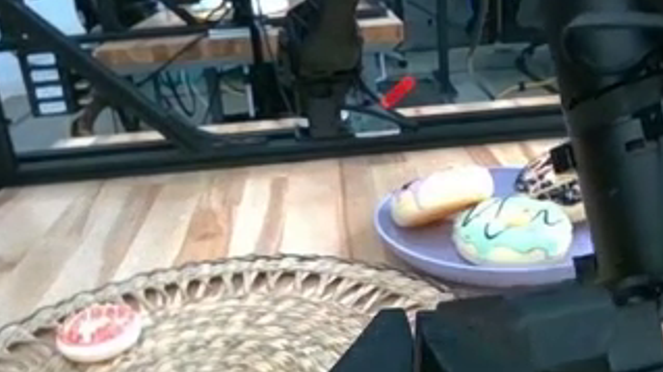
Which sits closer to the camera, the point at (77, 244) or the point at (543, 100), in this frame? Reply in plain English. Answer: The point at (77, 244) is in front.
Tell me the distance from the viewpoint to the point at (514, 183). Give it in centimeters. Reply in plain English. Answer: Looks like 59.8 cm.
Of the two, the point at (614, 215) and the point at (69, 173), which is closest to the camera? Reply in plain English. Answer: It's the point at (614, 215).
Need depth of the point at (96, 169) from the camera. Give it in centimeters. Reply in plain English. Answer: 76.2 cm or so.
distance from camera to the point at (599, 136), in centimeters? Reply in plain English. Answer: It's about 21.7 cm away.
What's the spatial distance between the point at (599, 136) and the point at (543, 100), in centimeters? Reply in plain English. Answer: Just about 64.1 cm.
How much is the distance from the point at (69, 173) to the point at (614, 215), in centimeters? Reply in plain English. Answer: approx 66.8 cm
